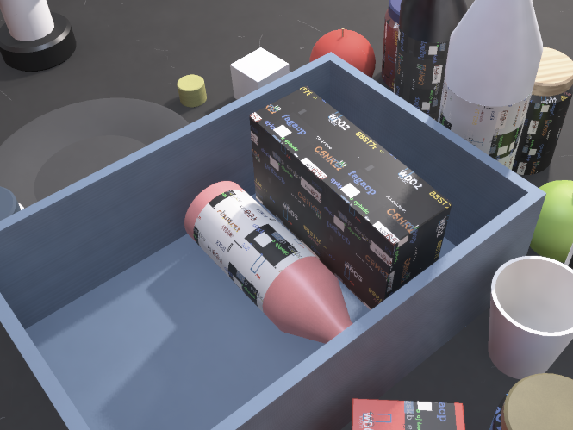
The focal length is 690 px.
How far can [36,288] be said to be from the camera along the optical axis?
0.60m

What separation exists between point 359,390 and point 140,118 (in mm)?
429

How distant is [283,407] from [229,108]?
29.1 cm

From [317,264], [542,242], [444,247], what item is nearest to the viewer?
[317,264]

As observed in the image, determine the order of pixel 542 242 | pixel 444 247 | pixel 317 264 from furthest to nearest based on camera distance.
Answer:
pixel 444 247
pixel 542 242
pixel 317 264

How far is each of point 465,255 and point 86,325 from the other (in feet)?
1.10

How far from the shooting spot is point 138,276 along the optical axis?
2.137 feet

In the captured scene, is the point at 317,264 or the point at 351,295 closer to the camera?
the point at 317,264

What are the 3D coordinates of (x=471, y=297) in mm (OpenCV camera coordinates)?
(153, 68, 564)

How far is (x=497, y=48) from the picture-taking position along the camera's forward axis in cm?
53.3

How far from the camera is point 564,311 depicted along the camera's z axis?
546 millimetres

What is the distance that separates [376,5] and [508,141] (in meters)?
0.43

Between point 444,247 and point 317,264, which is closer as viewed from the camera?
point 317,264

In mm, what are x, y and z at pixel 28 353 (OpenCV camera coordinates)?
(-171, 92, 463)

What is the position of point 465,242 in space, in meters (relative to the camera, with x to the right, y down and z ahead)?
(0.133, 0.021, 0.508)

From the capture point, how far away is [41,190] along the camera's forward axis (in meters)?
0.73

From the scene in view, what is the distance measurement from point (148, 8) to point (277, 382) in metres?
0.70

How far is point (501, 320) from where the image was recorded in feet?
1.68

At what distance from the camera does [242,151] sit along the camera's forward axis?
666 mm

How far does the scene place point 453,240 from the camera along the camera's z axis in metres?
0.66

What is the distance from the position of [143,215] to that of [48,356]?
14.5 cm

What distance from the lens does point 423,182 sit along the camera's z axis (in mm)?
501
